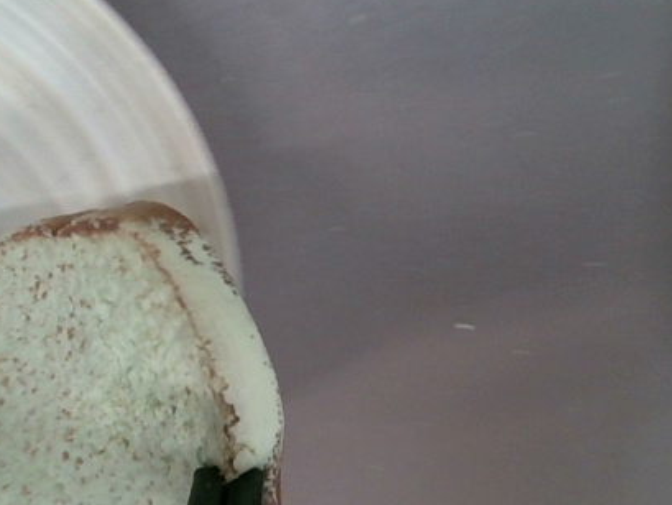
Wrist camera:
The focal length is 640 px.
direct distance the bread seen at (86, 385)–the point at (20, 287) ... 0.034 m
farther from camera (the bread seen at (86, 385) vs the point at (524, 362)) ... the point at (524, 362)
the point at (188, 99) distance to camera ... 0.251 m
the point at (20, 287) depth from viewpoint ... 0.170 m
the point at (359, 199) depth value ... 0.284 m
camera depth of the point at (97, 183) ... 0.222 m
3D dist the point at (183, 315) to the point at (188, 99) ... 0.127 m
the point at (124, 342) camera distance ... 0.159 m
